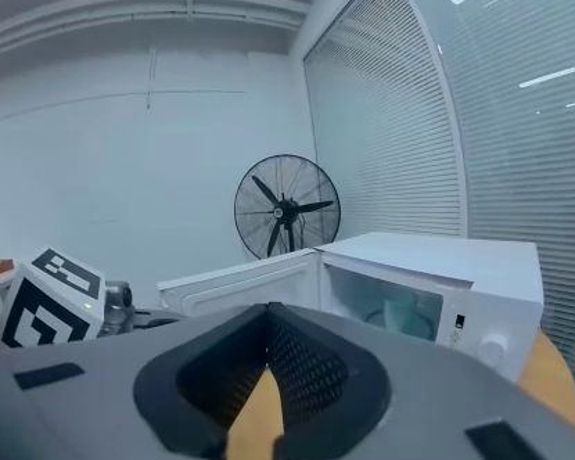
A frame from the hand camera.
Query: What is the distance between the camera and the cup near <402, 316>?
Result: Roughly 1.4 ft.
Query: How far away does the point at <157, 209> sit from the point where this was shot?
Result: 4.8 ft, roughly.
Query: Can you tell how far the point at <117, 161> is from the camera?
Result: 4.3 ft.
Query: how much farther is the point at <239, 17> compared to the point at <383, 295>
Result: 1.8 ft behind.
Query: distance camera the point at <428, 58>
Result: The depth is 2.1 ft.
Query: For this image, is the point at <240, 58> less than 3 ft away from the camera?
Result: no
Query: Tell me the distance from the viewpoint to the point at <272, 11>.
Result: It's about 4.0 ft away.
